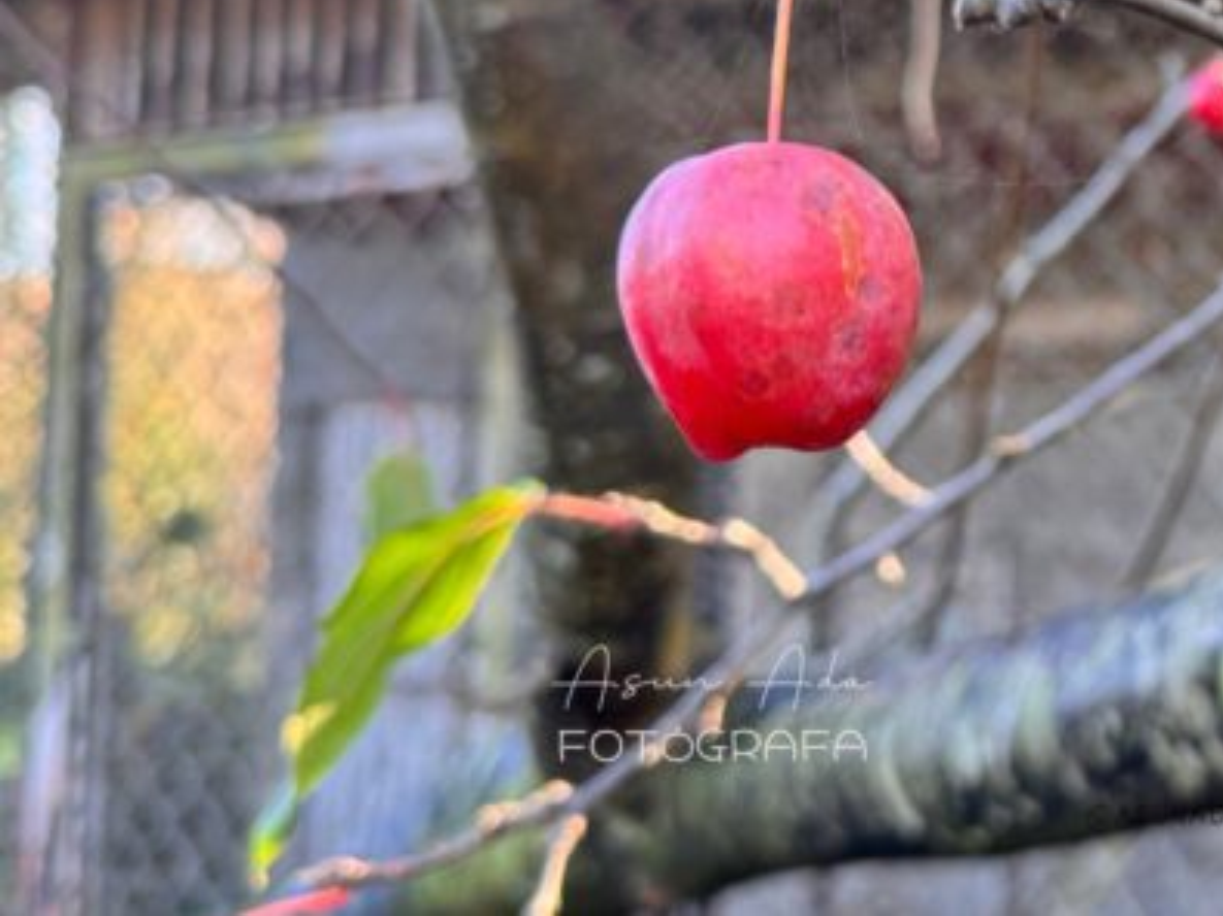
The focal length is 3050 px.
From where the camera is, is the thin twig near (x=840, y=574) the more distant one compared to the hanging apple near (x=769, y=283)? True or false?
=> true
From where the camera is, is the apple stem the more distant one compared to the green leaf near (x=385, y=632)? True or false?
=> false
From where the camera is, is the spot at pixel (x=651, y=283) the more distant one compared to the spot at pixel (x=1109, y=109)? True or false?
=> false
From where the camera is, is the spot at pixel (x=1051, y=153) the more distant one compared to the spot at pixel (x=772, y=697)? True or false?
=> true
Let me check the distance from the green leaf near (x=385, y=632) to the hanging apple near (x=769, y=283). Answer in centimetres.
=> around 13.7 centimetres
